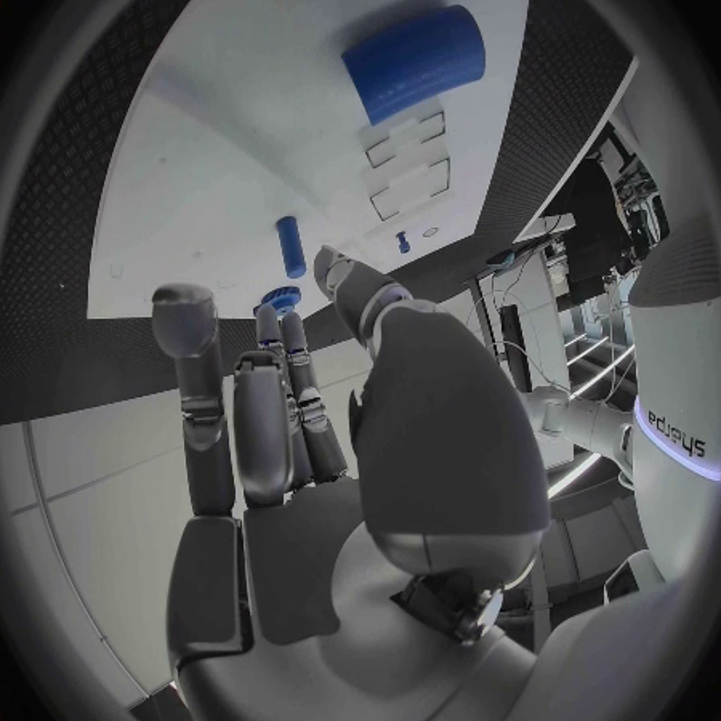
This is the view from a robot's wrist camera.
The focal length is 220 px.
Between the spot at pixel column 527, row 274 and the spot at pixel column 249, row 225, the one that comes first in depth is the spot at pixel column 249, row 225.
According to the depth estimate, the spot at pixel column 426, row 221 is 9.7 inches from the camera.
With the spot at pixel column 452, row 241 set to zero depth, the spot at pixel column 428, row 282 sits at 11.4 inches.
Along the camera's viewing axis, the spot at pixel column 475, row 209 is 9.9 inches out.
